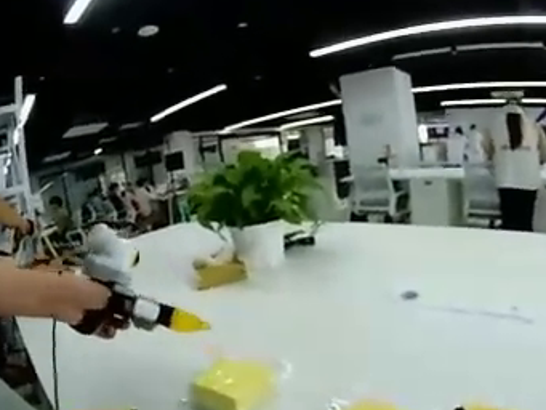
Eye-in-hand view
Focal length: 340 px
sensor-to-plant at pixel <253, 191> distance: 0.84 metres
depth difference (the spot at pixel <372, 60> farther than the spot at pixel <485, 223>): 2.42 metres
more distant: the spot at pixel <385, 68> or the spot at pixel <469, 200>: the spot at pixel <385, 68>
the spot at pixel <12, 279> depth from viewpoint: 0.31 metres
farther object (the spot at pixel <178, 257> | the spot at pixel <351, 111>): the spot at pixel <351, 111>
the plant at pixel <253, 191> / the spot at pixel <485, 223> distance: 2.85 metres
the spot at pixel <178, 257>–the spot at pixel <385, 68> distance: 5.27 metres
